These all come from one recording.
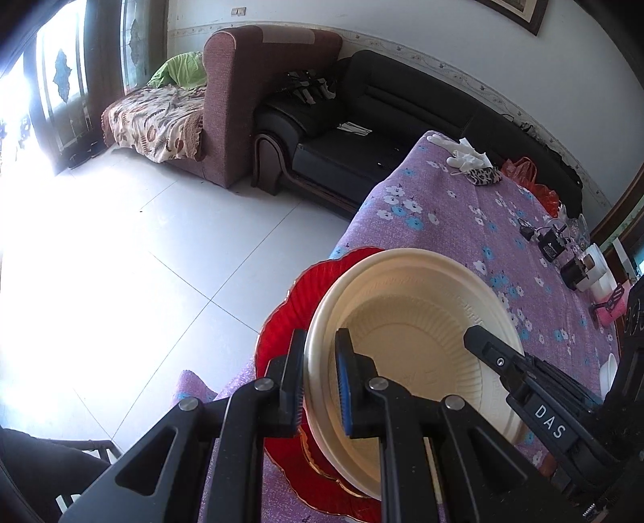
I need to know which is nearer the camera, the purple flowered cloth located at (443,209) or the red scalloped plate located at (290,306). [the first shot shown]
The red scalloped plate.
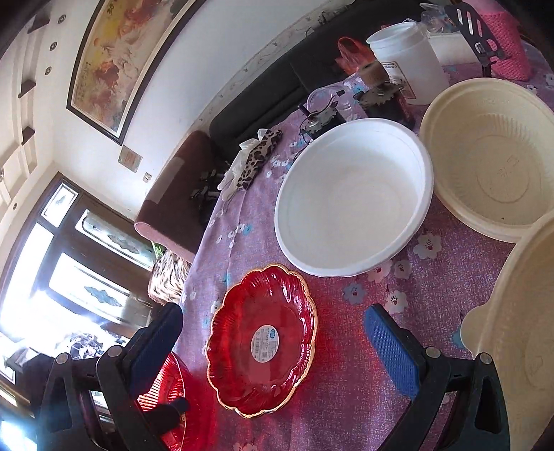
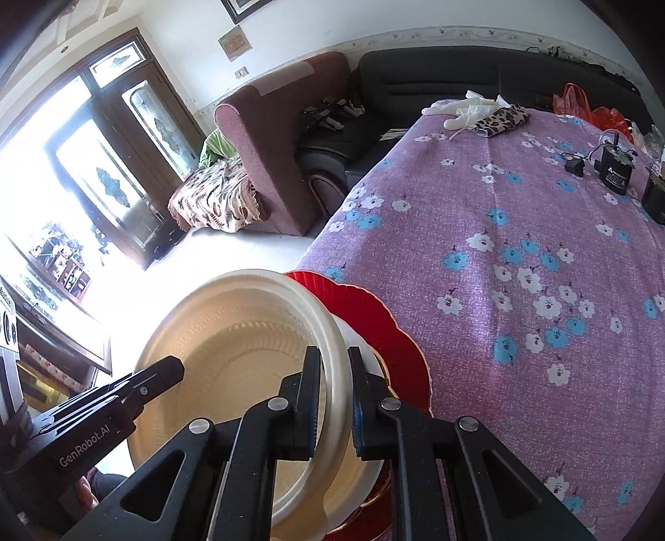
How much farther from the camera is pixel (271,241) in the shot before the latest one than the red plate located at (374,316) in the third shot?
14.5 centimetres.
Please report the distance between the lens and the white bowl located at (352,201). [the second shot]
21.7 centimetres.
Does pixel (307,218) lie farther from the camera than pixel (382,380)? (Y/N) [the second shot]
Y.
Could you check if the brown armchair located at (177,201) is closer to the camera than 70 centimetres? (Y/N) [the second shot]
N.
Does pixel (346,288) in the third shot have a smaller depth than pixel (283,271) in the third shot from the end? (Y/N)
Y.
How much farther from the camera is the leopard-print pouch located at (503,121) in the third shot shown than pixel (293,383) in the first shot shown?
21.6 centimetres.
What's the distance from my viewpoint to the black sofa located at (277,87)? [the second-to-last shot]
117.2 centimetres.
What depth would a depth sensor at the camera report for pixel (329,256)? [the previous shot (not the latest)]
18.5 centimetres.
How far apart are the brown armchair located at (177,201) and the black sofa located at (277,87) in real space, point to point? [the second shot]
96.8 centimetres.
